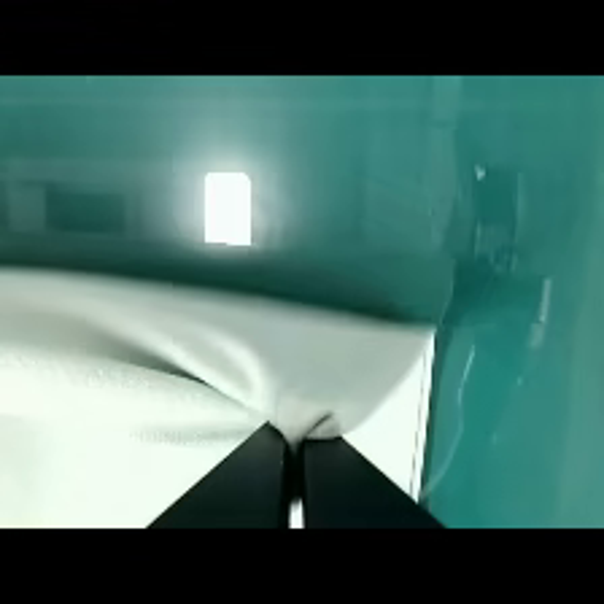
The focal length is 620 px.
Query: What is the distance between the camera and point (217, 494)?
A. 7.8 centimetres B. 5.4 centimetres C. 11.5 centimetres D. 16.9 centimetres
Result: C
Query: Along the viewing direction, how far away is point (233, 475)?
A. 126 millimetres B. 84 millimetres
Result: A
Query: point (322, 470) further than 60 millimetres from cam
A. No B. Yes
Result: B
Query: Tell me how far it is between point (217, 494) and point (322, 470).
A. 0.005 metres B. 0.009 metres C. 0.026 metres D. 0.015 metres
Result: C
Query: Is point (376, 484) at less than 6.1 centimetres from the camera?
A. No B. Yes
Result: A
